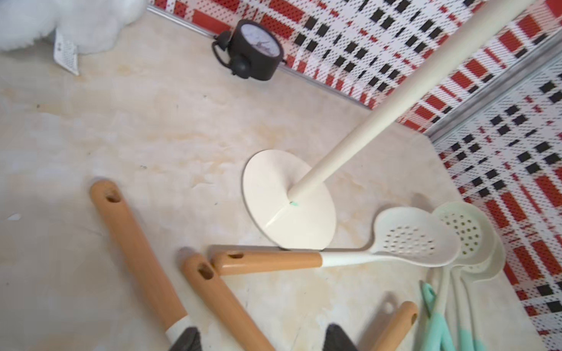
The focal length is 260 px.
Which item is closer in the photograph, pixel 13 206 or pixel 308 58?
pixel 13 206

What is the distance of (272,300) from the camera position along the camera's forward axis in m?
0.247

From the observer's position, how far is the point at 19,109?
0.682ft

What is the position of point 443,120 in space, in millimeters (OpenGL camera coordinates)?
(452, 141, -774)

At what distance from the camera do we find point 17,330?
0.462 feet

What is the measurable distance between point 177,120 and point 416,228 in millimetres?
375

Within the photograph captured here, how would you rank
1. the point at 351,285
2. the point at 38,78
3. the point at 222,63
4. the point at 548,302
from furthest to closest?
1. the point at 548,302
2. the point at 222,63
3. the point at 351,285
4. the point at 38,78

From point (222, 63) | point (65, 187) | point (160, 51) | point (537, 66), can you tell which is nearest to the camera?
point (65, 187)

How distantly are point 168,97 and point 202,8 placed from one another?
0.763 ft

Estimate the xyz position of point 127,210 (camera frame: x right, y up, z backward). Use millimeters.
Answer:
(-126, -27, -199)

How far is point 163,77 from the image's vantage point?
12.67 inches

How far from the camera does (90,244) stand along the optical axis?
0.612ft

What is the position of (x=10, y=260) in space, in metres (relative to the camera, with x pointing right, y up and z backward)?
(-0.182, -0.053, -0.156)

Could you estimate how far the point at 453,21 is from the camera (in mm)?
566

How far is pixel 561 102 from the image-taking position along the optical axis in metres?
0.618

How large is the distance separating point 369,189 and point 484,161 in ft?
1.493

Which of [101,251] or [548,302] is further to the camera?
[548,302]

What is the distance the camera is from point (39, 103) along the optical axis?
22.0cm

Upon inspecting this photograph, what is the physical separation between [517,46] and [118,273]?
85.5 cm

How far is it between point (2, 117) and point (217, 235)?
0.658ft

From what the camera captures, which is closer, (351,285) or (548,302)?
(351,285)

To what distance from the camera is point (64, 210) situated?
188 mm

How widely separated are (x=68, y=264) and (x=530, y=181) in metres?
0.851
